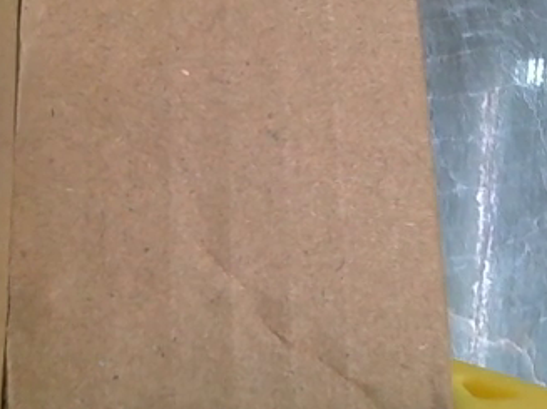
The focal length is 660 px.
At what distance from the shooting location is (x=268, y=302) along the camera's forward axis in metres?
0.074

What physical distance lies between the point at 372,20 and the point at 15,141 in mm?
46

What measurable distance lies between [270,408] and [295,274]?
14 mm

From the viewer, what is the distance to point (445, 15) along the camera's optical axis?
284mm

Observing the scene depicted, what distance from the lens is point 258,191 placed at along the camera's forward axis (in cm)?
7.6

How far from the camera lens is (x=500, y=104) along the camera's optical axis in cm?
28.1

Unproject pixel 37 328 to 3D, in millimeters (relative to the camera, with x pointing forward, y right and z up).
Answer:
(70, -25, -13)

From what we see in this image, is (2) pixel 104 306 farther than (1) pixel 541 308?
No

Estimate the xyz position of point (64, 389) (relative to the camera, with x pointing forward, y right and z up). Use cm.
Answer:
(7.0, -2.2, -2.0)

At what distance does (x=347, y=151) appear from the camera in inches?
3.11

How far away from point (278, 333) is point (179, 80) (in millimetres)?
31

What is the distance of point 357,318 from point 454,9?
24.1 cm

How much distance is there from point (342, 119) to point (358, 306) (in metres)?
0.022

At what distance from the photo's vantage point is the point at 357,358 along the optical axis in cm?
7.5

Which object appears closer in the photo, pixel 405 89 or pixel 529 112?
pixel 405 89

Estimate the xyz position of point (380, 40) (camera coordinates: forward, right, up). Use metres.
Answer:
(0.082, 0.013, 0.021)

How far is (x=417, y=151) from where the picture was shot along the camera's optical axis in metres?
0.081

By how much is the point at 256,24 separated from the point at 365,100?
16mm

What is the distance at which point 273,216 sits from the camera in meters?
0.076

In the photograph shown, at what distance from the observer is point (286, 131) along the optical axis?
78 mm

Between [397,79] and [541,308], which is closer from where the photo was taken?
[397,79]
